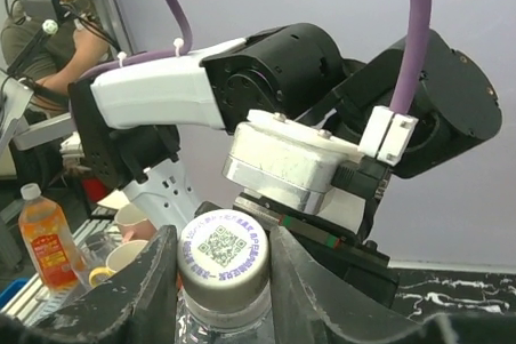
Seen from the camera, does reaching the white cap at (x=222, y=245) from its right put the hand between the bottle at (x=41, y=222) and the white cap at (x=222, y=245)?
Answer: no
After setting the jaws for the white cap at (x=222, y=245) and then reaching for the bottle at (x=41, y=222), is the jaw gap too wide or too narrow?
Answer: too narrow
Suppose the robot is aiming for the bottle at (x=41, y=222) but is positioned above the white cap at (x=222, y=245) by mistake. To fix this, should it move right or left?
Answer: left
If both sat the same distance from one lamp, which of the bottle at (x=41, y=222) or the white cap at (x=222, y=245) would cast the smaller shadow?
Answer: the white cap
